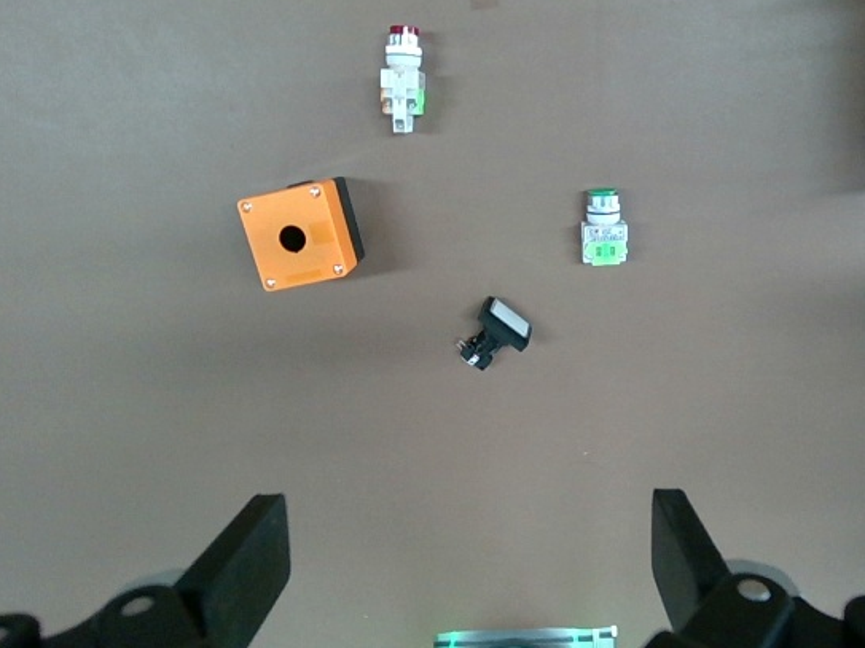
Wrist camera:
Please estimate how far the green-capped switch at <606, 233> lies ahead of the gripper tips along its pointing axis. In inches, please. Something like 14.5 in.
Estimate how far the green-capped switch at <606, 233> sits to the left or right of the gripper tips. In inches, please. My estimate is 3.5 in to the right.
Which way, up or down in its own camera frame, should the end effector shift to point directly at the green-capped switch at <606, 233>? Move up in the image.
